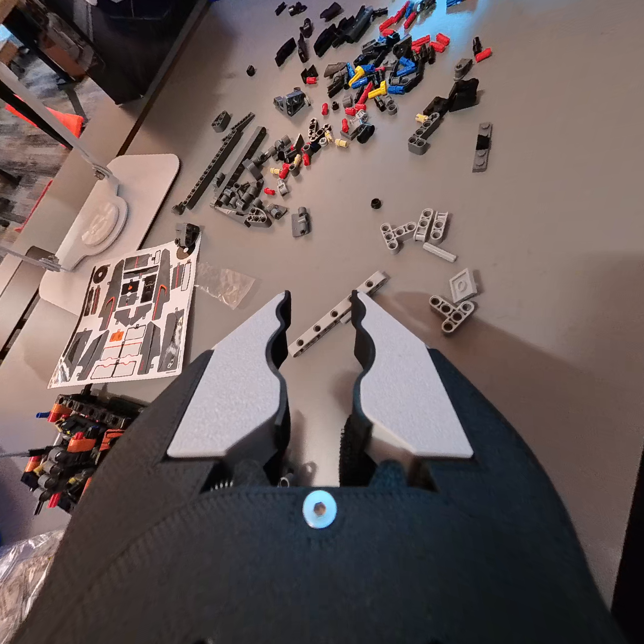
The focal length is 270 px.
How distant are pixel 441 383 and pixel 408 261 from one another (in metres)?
0.129

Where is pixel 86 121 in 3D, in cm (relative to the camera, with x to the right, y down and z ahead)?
(-218.9, -186.2, 250.6)

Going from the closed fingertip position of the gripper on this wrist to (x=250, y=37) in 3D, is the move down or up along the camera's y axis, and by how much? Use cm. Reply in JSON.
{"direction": "up", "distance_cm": 36.8}

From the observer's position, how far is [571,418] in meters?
0.135

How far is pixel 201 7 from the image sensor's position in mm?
451

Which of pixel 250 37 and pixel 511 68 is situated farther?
pixel 250 37

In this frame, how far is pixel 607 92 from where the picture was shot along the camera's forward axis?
175 millimetres

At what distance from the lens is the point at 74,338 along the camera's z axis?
291mm

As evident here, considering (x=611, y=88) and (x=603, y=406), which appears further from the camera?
(x=611, y=88)

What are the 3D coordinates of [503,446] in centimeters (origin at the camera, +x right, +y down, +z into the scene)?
(4.3, 2.9, 6.3)

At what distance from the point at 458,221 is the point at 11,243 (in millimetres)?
3585

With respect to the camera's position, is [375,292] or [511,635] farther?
[375,292]

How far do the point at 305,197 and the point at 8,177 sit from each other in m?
4.282

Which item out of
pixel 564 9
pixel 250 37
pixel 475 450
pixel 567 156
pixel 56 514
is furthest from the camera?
pixel 250 37

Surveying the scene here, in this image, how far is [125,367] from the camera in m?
0.252

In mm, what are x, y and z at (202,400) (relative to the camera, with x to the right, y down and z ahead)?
(-33, 22, 75)

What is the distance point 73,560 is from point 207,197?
31.7 centimetres

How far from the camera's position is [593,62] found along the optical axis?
0.184m

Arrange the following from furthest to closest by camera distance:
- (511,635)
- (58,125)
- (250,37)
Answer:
(250,37) → (58,125) → (511,635)

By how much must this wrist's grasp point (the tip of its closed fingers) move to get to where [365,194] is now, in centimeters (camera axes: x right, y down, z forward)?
(3.6, -8.9, 6.9)

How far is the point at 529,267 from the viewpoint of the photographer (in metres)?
0.162

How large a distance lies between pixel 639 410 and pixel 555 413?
1.27 inches

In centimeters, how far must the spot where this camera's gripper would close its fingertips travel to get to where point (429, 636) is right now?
13.0

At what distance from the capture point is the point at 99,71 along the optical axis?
40.5 centimetres

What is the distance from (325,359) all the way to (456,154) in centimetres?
18.0

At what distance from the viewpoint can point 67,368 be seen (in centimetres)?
27.1

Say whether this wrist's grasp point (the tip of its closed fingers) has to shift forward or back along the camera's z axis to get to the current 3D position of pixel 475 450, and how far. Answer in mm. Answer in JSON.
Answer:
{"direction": "back", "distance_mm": 89}
